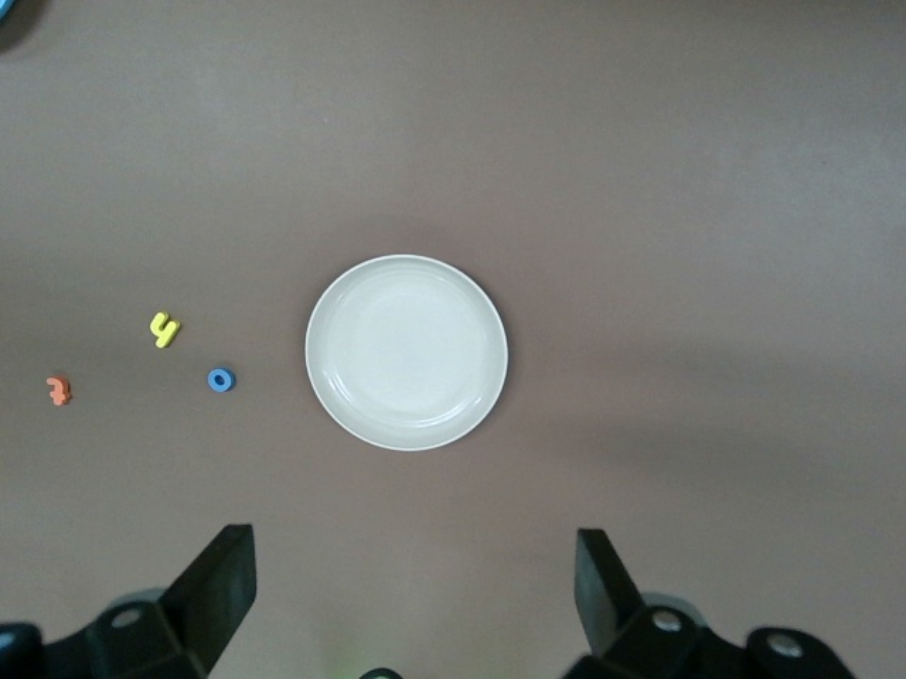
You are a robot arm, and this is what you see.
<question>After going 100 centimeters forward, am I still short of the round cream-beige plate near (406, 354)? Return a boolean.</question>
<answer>false</answer>
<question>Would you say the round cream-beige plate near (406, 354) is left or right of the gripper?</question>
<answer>left</answer>
